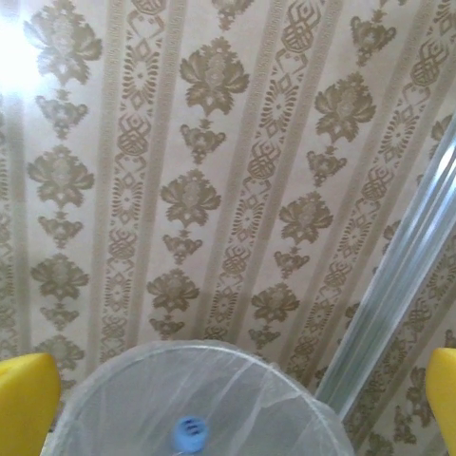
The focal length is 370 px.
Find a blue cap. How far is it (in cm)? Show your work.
Location: (190, 432)
Endpoints: (173, 435), (207, 435)
Size in the image = 207 - 173 = 34 px
Real size ≈ 3.3 cm
Depth = focal length * real size / size in the image = 370 * 3.3 / 34 = 35.9 cm
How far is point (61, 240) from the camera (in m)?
0.43
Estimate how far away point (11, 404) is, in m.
0.08
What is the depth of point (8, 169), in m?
0.39
